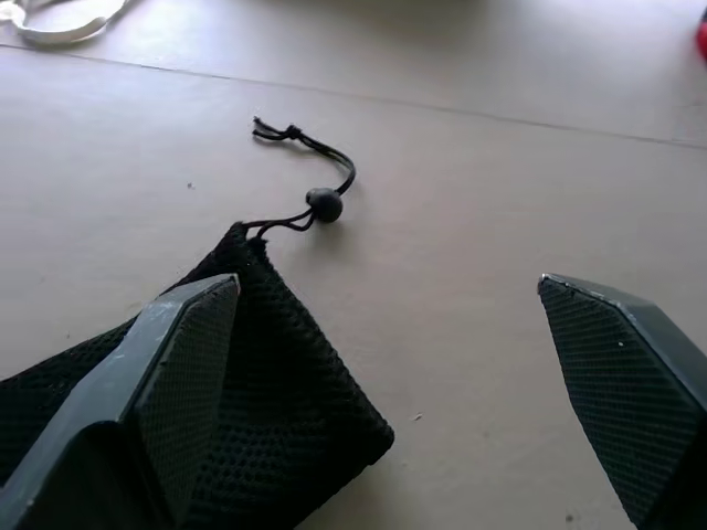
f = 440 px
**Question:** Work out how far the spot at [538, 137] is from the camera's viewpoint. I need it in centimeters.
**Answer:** approximately 24.2 centimeters

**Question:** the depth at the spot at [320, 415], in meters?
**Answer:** approximately 0.128 meters

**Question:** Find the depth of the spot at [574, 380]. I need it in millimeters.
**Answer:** approximately 88 millimeters

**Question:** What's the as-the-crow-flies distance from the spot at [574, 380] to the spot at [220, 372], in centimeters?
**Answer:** approximately 7.3 centimeters

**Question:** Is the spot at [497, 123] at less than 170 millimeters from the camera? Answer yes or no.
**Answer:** no

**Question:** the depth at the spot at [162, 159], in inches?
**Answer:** approximately 7.9 inches

